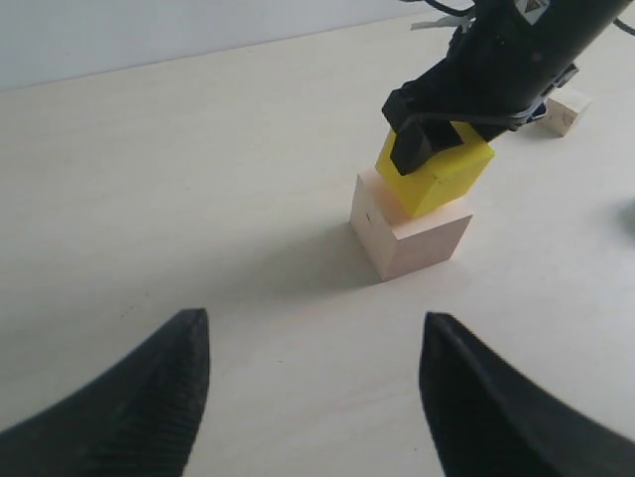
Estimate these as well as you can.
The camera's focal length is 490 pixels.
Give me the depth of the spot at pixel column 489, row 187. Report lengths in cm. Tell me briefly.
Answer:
It's 55.6 cm away.
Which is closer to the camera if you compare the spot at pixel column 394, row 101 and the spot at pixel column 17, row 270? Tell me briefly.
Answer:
The spot at pixel column 394, row 101, it seems.
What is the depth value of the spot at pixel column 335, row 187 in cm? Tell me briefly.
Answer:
It's roughly 54.7 cm from the lens.
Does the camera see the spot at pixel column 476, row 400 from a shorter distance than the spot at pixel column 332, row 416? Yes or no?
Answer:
Yes.
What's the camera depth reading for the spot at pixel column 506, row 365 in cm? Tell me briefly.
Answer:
That's 9.0 cm.
